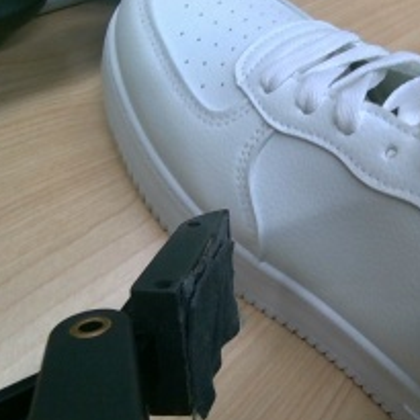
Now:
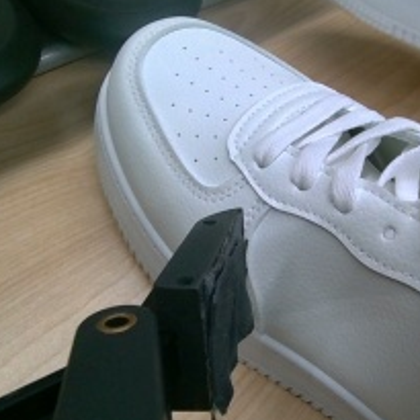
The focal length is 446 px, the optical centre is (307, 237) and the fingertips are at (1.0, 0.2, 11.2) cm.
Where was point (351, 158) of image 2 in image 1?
[355, 85]
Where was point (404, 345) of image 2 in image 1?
[401, 264]
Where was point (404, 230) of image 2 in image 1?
[405, 149]
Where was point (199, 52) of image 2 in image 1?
out of view
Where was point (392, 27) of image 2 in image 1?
out of view
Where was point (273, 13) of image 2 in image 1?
out of view
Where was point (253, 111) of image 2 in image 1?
[260, 42]
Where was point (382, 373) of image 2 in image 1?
[376, 295]
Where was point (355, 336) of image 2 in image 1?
[353, 258]
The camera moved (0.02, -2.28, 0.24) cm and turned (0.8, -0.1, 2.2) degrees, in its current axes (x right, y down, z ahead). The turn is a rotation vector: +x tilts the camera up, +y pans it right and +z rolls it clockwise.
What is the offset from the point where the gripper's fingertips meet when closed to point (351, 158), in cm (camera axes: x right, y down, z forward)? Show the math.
In image 1: (355, 85)
Lens distortion: small
Without the rotation = (355, 85) rotated by (-0.8, 0.1, -2.2) degrees = (350, 90)
Parallax in y = 90 - 158 = -68 px
Pixels from centre = 90 - 237 = -147 px
Depth = (focal length × move down - pixels from centre × move ahead) / parallax = (446 × (-2.28) - (-147) × 0.24) / (-68) = (-1016.88 - (-35.28)) / (-68) = -981.6 / (-68) = 14.4 cm
Right of the camera = (x - centre x) × depth / focal length = (351 - 307) × 14.4 / 446 = 1.4 cm
Down from the camera = (y - centre y) × depth / focal length = (158 - 237) × 14.4 / 446 = -2.6 cm
From the fingertips = (right, down, depth) - fingertips = (1.4, -2.6, 14.4) - (1.0, 0.2, 11.2) = (0.4, -2.8, 3.2) cm
Between the fingers? no
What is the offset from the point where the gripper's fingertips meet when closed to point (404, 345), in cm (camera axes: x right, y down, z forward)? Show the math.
In image 1: (401, 264)
Lens distortion: small
Without the rotation = (401, 264) rotated by (-0.8, 0.1, -2.2) degrees = (403, 267)
Parallax in y = 267 - 345 = -78 px
Pixels from centre = 267 - 237 = 30 px
Depth = (focal length × move down - pixels from centre × move ahead) / parallax = (446 × (-2.28) - 30 × 0.24) / (-78) = (-1016.88 - 7.2) / (-78) = -1024.08 / (-78) = 13.1 cm
Right of the camera = (x - centre x) × depth / focal length = (404 - 307) × 13.1 / 446 = 2.8 cm
Down from the camera = (y - centre y) × depth / focal length = (345 - 237) × 13.1 / 446 = 3.2 cm
From the fingertips = (right, down, depth) - fingertips = (2.8, 3.2, 13.1) - (1.0, 0.2, 11.2) = (1.8, 3.0, 1.9) cm
Between the fingers? no
